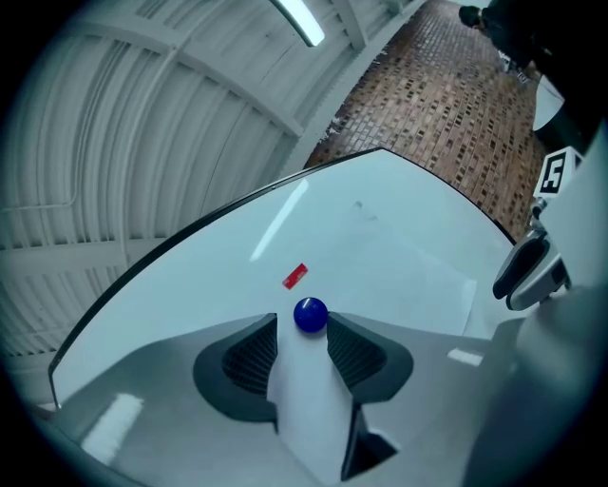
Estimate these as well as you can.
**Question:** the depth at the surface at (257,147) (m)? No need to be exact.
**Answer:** 1.26

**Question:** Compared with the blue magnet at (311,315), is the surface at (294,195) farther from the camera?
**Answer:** Yes.

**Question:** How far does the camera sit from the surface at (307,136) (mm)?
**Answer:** 1268

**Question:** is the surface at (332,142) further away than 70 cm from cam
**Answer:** Yes.

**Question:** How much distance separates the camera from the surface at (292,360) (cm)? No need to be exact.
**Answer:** 8

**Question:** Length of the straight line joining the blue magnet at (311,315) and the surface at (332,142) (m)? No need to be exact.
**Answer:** 1.46

